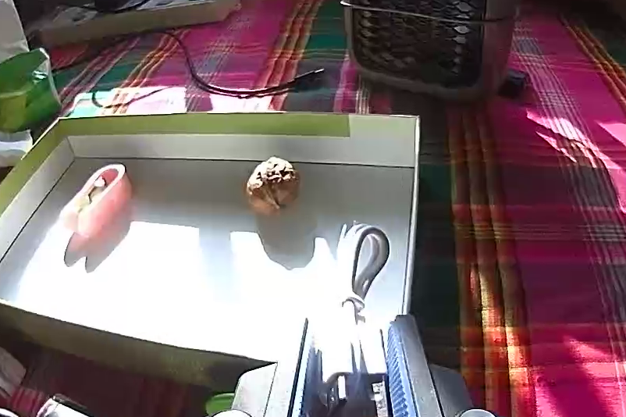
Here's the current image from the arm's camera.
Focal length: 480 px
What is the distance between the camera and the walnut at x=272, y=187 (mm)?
236mm
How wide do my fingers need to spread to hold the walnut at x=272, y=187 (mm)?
29mm
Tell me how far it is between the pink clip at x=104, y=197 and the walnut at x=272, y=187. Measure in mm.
101mm
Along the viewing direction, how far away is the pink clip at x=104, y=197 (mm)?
248mm
